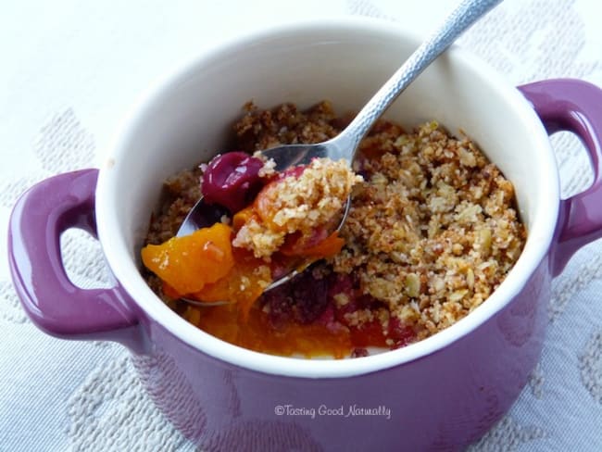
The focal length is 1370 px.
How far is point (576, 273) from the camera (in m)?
0.373
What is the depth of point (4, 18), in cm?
44.3
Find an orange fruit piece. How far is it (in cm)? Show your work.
Position in the image: (192, 258)
Edge pixels: (148, 269), (231, 248)
Apparent size = sqrt((231 - 148)^2 + (269 - 248)^2) = 86 px
True size: about 2.0 cm
Depth = focal length * true size / apparent size = 1370 * 2.0 / 86 = 31.9 cm
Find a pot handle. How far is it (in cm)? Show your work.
Position in the image: (49, 268)
Edge pixels: (36, 184), (90, 338)
Apparent size = sqrt((90 - 36)^2 + (338 - 184)^2) = 163 px
True size: about 3.6 cm
Depth = focal length * true size / apparent size = 1370 * 3.6 / 163 = 30.3 cm
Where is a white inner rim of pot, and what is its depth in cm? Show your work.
Position in the image: (319, 366)
Edge pixels: (104, 240), (556, 214)
Apparent size = sqrt((556 - 104)^2 + (240 - 214)^2) = 453 px
True size: about 10.0 cm
Depth = focal length * true size / apparent size = 1370 * 10.0 / 453 = 30.2 cm
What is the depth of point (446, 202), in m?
0.343
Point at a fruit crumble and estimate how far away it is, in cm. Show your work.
Position in the image: (359, 269)
Edge pixels: (143, 255), (520, 221)
Apparent size = sqrt((520 - 143)^2 + (255 - 221)^2) = 379 px
True size: about 9.2 cm
Depth = focal length * true size / apparent size = 1370 * 9.2 / 379 = 33.3 cm
